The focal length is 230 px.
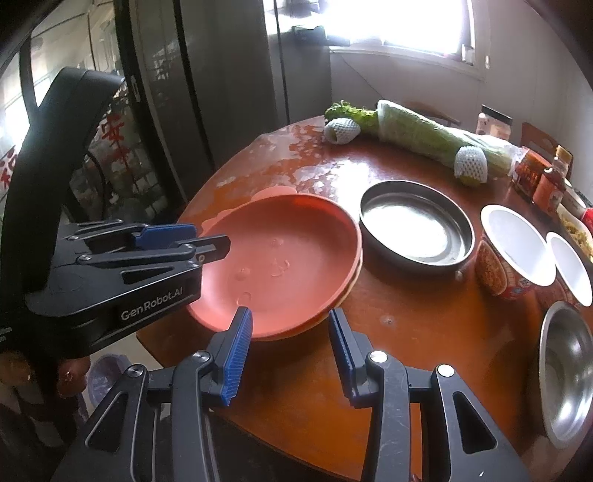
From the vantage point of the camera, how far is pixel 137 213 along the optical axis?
1172 millimetres

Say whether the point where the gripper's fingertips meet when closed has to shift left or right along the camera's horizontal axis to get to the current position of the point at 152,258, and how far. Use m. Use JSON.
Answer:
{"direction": "left", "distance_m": 0.071}

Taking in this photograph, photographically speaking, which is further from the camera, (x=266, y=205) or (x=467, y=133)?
(x=467, y=133)

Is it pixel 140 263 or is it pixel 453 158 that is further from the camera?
pixel 453 158

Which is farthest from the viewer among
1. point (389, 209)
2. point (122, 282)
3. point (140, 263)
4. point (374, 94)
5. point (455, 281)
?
point (374, 94)

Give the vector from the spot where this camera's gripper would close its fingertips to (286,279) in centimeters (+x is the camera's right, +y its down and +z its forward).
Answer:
(-0.6, -1.5, 5.7)

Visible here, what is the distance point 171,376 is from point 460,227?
29.5cm

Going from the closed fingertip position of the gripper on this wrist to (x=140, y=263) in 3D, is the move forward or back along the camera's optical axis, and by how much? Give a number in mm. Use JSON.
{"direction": "back", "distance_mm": 35}

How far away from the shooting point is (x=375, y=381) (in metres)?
0.070

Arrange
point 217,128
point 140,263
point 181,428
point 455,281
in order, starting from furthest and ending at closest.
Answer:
point 217,128, point 455,281, point 140,263, point 181,428

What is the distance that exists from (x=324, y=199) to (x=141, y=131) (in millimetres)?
1595

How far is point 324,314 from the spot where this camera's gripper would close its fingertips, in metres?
0.021

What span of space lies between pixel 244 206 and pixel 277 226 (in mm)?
39

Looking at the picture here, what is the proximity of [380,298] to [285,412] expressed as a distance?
4.60 inches

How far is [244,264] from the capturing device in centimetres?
20.1

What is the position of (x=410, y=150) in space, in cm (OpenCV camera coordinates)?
(23.2, -20.1, 37.4)

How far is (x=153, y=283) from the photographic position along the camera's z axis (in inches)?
3.03

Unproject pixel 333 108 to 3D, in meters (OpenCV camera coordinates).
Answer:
(0.084, -0.299, 0.402)

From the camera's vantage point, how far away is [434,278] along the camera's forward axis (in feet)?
0.608

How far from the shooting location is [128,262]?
0.090 metres

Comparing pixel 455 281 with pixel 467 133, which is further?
pixel 467 133

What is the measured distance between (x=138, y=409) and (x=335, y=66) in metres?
1.526

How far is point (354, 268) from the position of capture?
157 mm

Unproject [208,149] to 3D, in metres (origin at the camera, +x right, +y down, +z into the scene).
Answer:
(-0.458, -0.567, 1.097)

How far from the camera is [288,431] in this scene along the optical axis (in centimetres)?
11.8

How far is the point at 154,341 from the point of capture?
0.164m

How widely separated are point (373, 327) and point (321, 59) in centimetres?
132.8
